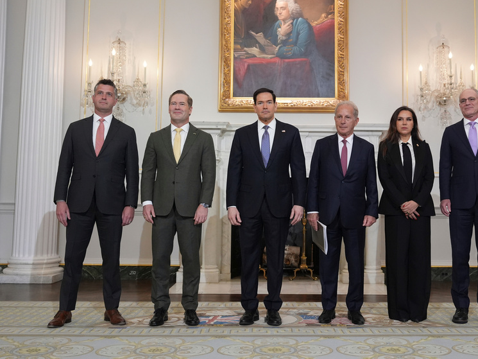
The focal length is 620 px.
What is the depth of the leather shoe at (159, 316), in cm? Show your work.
Edge pixels: (150, 319), (168, 319)
Real size across the view ~ 13.2 cm
Size in the image = 168 - 150 = 18 px
Distance = focal length * real size / size in the image = 620 * 13.2 / 18 = 454.7 cm
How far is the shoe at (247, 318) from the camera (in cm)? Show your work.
Edge pixels: (239, 318), (259, 318)
Real size across the view ~ 15.0 cm
Size in the image = 259 - 239 = 20 px
Distance = focal length * real size / size in the image = 620 * 15.0 / 20 = 465.0 cm
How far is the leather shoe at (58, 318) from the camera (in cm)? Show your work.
Edge pixels: (49, 321), (70, 321)
Real size across the view ~ 15.9 cm
Size in the image = 70 - 49 = 21 px
Distance = focal length * real size / size in the image = 620 * 15.9 / 21 = 469.4 cm
